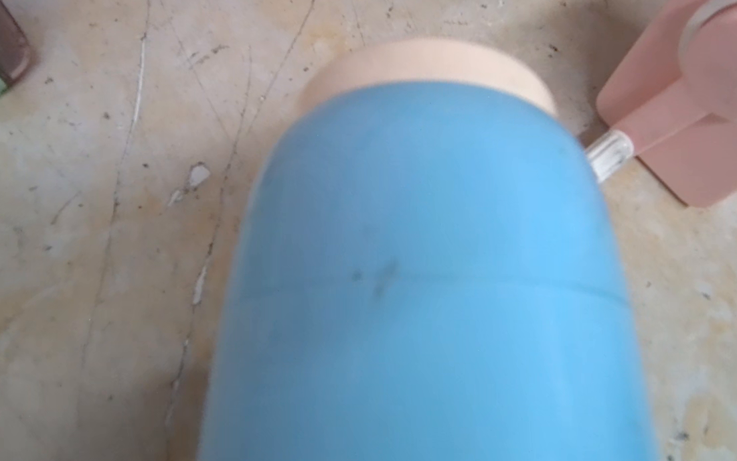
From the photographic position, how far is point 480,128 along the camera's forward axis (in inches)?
2.37

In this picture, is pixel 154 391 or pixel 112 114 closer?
pixel 154 391

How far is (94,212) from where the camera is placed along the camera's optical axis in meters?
0.14

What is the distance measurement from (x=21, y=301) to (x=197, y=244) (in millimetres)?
43

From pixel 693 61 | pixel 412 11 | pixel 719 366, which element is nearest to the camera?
pixel 693 61

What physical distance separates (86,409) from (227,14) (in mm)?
126

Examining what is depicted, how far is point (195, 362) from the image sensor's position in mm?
127

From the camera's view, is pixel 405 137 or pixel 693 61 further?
pixel 693 61

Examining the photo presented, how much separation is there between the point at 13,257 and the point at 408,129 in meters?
0.12

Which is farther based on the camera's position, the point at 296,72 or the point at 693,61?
the point at 296,72

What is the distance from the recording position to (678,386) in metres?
0.13

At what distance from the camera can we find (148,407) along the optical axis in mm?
122

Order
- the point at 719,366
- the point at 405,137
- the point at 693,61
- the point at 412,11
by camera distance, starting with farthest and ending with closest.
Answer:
the point at 412,11 > the point at 719,366 > the point at 693,61 > the point at 405,137

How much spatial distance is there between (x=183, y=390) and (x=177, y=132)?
0.240 ft

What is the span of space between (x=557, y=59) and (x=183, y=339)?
0.538 feet

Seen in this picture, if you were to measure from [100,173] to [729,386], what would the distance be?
20.0cm

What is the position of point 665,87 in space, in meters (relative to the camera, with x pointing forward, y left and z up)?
(0.129, -0.094, 0.042)

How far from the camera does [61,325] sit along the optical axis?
0.419 ft

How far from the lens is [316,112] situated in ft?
0.24

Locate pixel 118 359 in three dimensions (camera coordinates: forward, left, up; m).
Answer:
(0.126, 0.062, -0.030)

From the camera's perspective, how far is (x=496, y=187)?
0.06 metres

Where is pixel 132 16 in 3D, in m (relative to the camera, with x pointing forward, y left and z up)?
(0.165, 0.083, 0.072)

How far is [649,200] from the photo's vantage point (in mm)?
154
